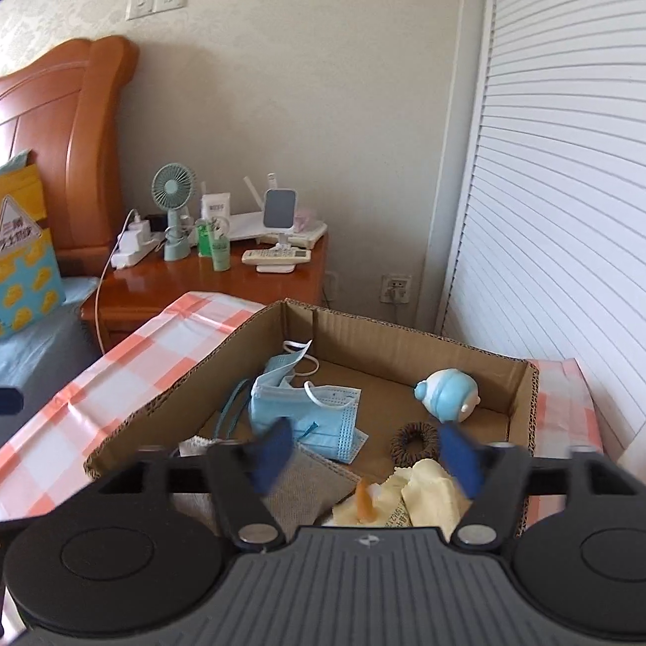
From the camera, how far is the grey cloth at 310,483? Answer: Approx. 23.3 cm.
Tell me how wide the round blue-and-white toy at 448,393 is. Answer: Approx. 4.7 cm.
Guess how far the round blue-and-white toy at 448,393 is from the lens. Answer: Approx. 29.9 cm.
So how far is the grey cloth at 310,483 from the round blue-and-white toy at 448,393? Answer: Approx. 13.4 cm.
